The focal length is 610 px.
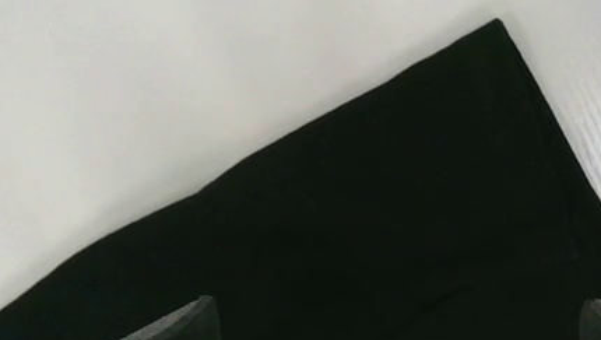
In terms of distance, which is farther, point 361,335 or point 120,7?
point 120,7

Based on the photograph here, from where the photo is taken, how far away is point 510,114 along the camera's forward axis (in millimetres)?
249

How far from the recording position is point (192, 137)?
30.4cm

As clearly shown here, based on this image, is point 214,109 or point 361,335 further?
point 214,109

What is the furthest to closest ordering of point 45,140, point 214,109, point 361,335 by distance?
1. point 45,140
2. point 214,109
3. point 361,335

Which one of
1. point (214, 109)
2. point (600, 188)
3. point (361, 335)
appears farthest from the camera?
point (214, 109)

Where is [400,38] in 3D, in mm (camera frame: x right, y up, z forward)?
(45, 58, 269)

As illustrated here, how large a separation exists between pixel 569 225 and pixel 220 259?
0.531ft

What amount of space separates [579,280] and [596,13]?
4.43 inches

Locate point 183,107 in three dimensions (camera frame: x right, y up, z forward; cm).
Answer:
(-5.3, 2.9, 30.6)

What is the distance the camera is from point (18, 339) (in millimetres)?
332

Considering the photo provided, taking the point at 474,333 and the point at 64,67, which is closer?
the point at 474,333

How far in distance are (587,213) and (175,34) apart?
0.679ft

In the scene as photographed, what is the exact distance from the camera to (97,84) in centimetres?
32.2

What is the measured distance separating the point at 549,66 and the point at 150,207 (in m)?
0.198

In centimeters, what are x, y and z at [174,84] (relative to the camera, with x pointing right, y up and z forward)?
(-5.8, 4.0, 30.8)

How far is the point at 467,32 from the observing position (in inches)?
10.21

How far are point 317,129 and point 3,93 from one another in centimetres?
16.8

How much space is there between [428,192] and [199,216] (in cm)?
11.1

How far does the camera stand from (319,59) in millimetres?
282

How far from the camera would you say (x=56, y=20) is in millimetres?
331

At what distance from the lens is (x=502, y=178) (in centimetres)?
25.0

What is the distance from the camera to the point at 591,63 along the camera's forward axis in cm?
24.0
